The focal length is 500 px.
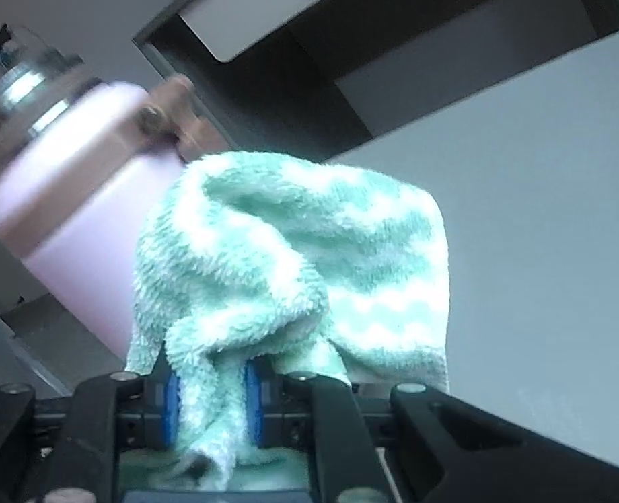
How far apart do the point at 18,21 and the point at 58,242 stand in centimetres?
203.4

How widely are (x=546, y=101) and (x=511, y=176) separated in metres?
0.080

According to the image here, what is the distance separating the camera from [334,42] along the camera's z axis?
1361 millimetres

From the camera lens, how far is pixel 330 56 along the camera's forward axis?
1.397 meters

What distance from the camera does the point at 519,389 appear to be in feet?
0.575

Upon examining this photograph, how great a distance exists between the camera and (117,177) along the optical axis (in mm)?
147

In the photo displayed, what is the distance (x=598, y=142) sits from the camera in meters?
0.244

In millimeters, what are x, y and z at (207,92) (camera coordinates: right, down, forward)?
(-203, -329, 974)

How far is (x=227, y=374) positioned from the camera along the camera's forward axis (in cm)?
11.2

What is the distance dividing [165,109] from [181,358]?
0.084 metres

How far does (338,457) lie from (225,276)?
5.4 cm

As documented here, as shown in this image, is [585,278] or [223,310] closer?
[223,310]

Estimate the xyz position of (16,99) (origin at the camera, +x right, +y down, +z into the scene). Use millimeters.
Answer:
(-94, -50, 137)

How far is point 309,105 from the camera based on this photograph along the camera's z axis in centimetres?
131.1

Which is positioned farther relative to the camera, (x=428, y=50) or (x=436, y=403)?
(x=428, y=50)

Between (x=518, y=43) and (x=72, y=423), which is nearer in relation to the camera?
(x=72, y=423)

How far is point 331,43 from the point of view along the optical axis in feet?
4.487
